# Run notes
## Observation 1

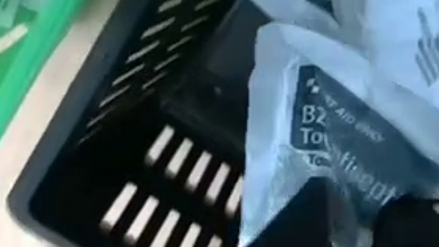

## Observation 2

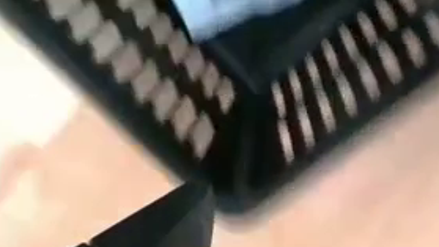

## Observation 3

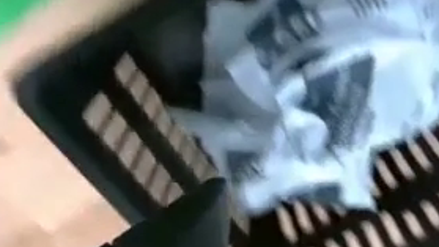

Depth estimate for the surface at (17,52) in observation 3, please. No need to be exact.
Close to 17 centimetres.
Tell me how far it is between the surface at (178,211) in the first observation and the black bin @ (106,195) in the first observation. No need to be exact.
They're about 2 centimetres apart.
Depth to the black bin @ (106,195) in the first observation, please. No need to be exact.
Looks like 14 centimetres.
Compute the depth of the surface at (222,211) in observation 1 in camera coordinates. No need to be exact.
The surface at (222,211) in observation 1 sits about 15 centimetres away.
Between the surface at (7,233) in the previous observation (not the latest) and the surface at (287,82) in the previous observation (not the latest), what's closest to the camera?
Should be the surface at (287,82) in the previous observation (not the latest).
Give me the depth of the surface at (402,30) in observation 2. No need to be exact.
It's about 13 centimetres away.
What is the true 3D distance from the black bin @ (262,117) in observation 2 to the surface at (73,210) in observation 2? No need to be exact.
Around 9 centimetres.
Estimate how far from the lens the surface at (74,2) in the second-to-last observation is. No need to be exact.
13 centimetres from the camera.
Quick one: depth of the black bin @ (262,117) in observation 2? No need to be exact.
Approximately 15 centimetres.
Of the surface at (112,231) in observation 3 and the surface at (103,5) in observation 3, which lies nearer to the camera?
Looks like the surface at (103,5) in observation 3.
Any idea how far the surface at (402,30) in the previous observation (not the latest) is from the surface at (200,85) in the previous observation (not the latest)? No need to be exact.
About 6 centimetres, straight-line.
